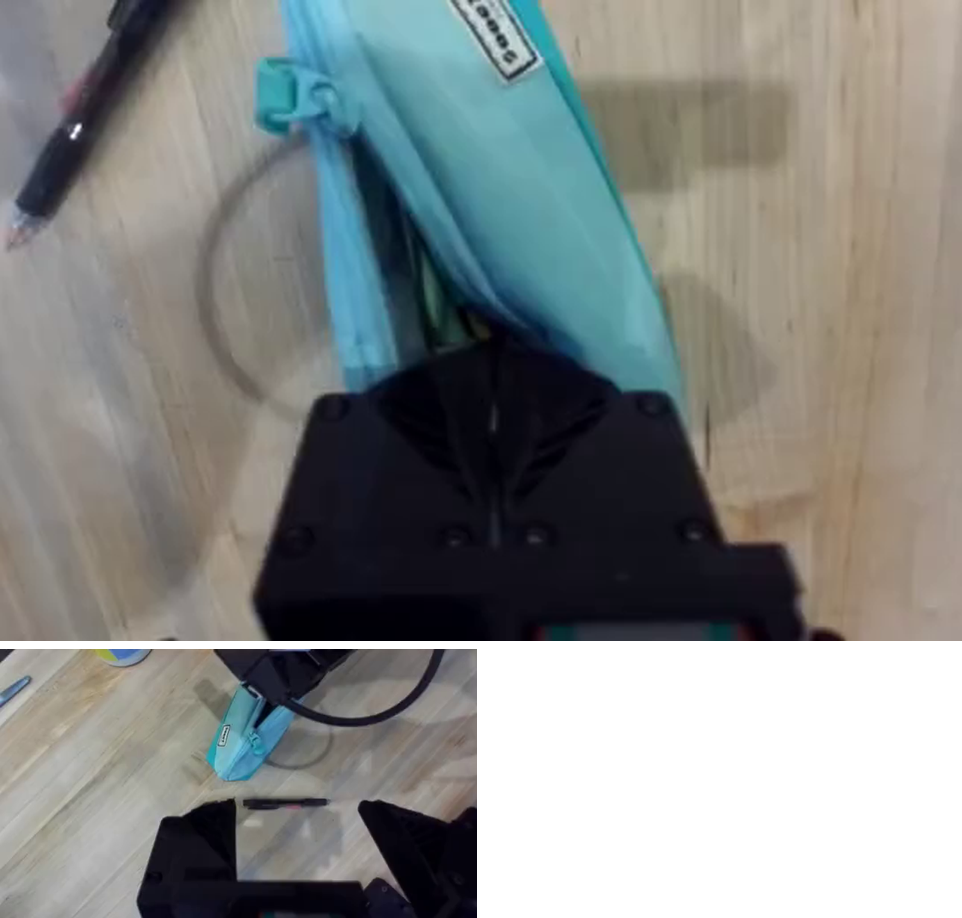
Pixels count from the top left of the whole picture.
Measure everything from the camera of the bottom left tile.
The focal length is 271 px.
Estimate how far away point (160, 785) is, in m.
0.436
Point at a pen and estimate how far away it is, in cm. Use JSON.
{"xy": [284, 804], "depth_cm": 41.8}
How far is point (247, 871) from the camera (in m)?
0.415
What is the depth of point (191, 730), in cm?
44.3
